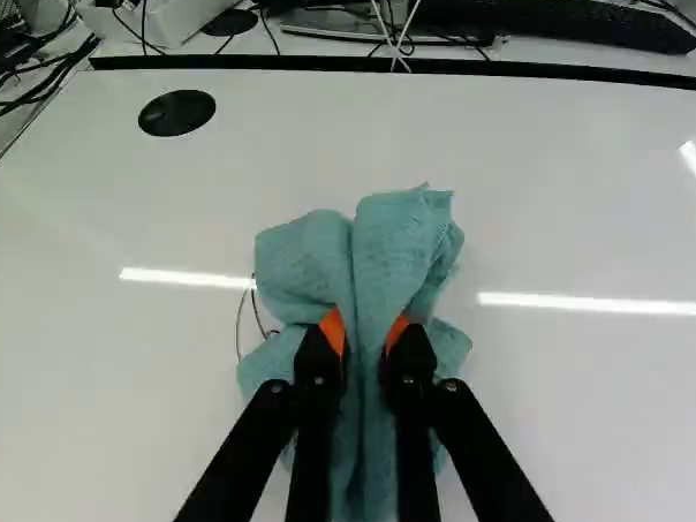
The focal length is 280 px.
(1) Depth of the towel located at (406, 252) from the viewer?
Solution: I'd say 16.4 centimeters.
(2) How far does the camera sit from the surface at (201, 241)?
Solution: That's 24.5 centimeters.
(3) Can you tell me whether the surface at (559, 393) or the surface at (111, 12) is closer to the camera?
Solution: The closer one is the surface at (559, 393).
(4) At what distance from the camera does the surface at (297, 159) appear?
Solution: It's about 29.4 centimeters away.
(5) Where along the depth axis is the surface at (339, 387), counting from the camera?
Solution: I'd say 12.2 centimeters.
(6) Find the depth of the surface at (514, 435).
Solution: 16.4 centimeters from the camera.
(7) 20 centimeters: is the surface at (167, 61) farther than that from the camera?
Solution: Yes
